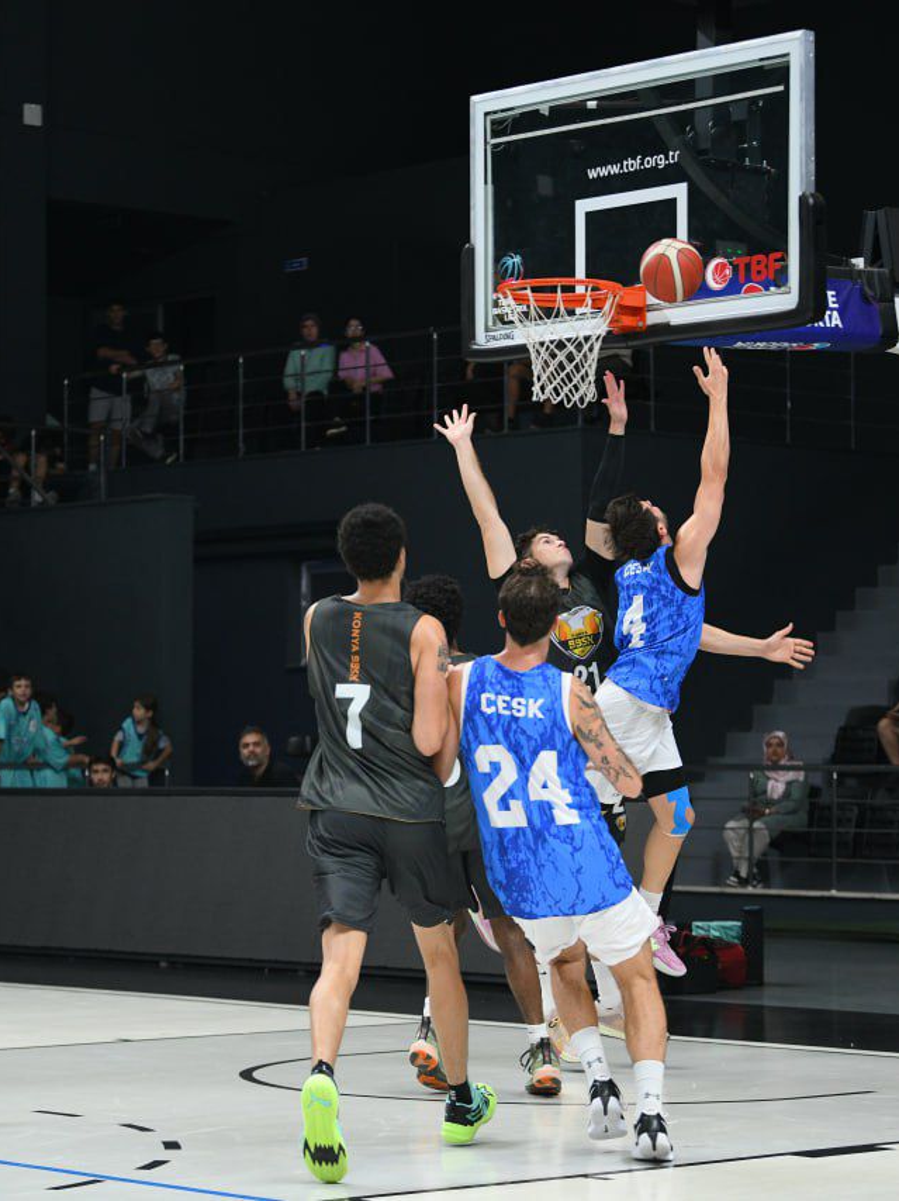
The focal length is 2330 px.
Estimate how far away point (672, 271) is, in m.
11.195
